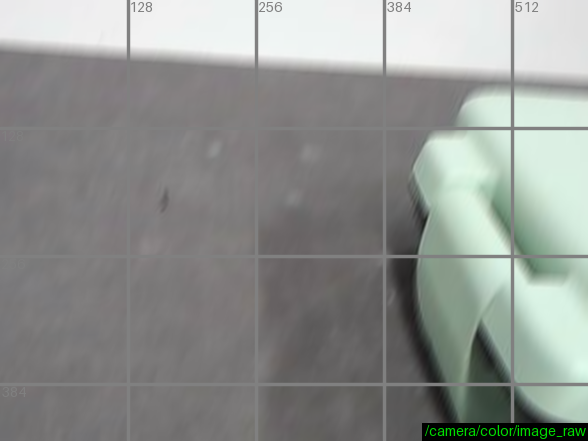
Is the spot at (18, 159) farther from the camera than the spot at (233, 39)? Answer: nope
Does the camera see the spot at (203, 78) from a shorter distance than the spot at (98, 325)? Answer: nope
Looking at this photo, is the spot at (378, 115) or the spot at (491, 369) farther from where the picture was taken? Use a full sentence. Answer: In this photo, of the spot at (378, 115) and the spot at (491, 369), the more distant one is the spot at (378, 115).
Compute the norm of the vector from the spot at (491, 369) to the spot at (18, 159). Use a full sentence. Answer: The real-world distance between the spot at (491, 369) and the spot at (18, 159) is approximately 32.6 centimeters.
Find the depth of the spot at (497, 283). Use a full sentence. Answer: The depth at the spot at (497, 283) is 26.8 centimeters.
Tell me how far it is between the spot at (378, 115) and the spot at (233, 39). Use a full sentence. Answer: A straight line from the spot at (378, 115) to the spot at (233, 39) would be 16.3 centimeters long.
